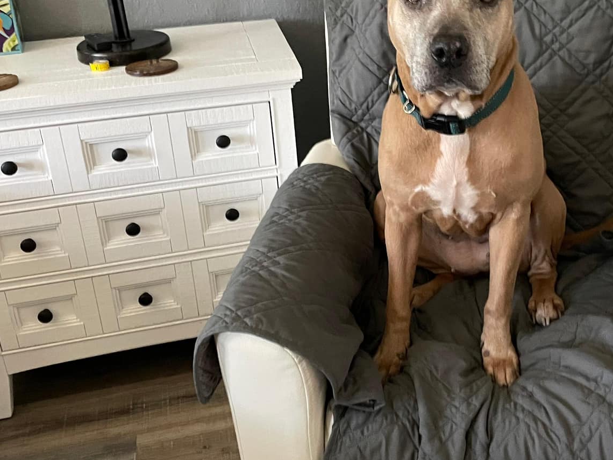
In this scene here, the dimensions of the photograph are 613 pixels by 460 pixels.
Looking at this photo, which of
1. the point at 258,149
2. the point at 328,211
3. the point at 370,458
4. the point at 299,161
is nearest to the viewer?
the point at 370,458

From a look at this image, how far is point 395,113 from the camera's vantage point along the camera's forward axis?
1356mm

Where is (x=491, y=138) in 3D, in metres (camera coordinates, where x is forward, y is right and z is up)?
(1.28, 0.31, 0.15)

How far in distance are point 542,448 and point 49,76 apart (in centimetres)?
123

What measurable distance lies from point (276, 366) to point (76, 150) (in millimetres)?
763

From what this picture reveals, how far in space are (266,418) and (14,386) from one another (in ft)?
3.50

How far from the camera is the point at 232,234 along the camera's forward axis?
1.83 meters

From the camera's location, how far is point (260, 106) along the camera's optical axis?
5.53 ft

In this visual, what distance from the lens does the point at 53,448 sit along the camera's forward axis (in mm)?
1814

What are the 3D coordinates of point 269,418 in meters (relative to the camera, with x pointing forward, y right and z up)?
(1.18, -0.05, -0.28)

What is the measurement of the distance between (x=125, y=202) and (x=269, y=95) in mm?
391

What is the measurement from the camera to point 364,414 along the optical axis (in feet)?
3.93

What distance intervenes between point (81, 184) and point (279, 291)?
0.67 meters

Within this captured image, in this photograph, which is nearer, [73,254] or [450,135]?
[450,135]

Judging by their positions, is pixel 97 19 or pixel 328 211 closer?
pixel 328 211

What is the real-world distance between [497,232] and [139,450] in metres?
0.94

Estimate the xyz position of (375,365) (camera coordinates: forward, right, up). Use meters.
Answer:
(1.27, 0.11, -0.22)

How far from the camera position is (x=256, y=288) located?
4.02 feet

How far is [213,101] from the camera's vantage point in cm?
166

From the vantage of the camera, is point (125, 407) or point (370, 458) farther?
point (125, 407)

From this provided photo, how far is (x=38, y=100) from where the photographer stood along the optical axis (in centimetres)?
158

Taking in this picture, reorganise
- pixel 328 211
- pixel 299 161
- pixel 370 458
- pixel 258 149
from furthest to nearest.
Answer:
pixel 299 161 → pixel 258 149 → pixel 328 211 → pixel 370 458

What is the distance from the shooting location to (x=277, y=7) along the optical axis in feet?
6.67
